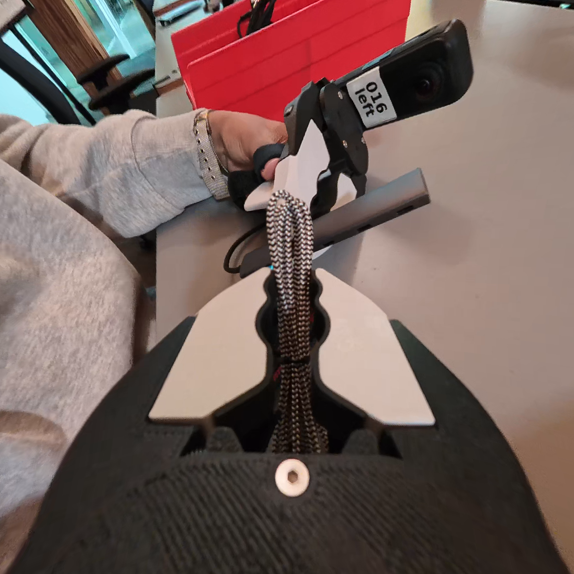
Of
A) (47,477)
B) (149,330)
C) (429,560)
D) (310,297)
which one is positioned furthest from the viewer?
(149,330)

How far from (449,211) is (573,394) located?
143 millimetres

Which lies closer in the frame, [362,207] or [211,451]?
[211,451]

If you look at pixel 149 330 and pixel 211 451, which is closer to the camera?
pixel 211 451

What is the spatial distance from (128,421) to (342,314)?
6.8 centimetres

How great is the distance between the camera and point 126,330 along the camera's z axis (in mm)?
237

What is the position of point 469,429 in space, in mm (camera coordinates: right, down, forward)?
(42, 33, 62)

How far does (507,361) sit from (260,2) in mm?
538

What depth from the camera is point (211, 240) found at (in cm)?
28.7

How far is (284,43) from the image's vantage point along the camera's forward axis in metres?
0.305

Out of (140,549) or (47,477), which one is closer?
(140,549)

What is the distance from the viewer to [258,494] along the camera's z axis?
4.8cm

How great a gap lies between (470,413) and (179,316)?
0.725 feet

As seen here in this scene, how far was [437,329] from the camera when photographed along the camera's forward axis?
171 mm

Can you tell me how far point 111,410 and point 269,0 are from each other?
1.776ft

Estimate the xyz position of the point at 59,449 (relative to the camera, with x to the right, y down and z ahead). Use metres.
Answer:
(-0.150, 0.107, 0.186)

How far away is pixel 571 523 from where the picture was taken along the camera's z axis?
111 mm

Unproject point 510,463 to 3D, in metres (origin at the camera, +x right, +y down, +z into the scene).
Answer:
(0.046, 0.036, 0.056)

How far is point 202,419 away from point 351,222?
11.2cm

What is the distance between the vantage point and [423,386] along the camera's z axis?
0.236 ft

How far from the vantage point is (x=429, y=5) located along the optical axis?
0.482 metres

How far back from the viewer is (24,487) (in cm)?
17.7

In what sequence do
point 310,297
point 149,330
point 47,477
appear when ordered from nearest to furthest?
point 310,297 → point 47,477 → point 149,330
